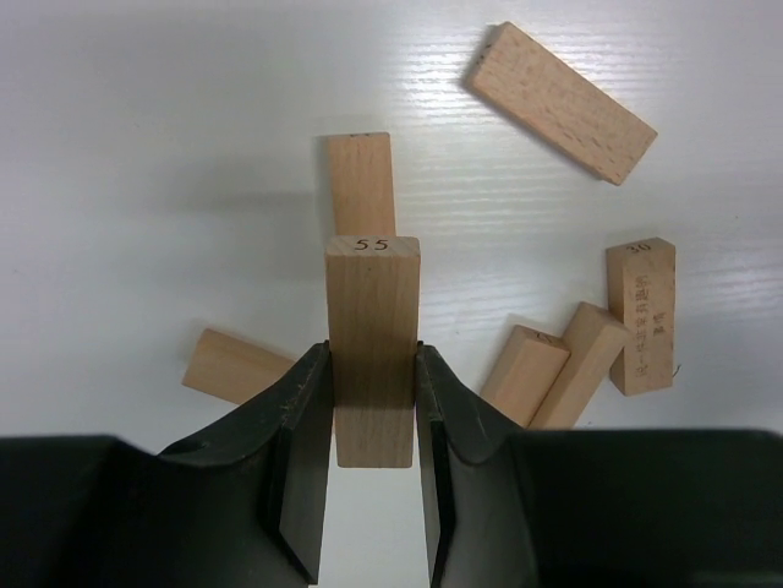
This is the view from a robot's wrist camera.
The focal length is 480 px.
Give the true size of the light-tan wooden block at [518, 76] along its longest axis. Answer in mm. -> Looks like 76 mm.
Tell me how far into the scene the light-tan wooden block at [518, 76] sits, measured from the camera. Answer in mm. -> About 175 mm from the camera.
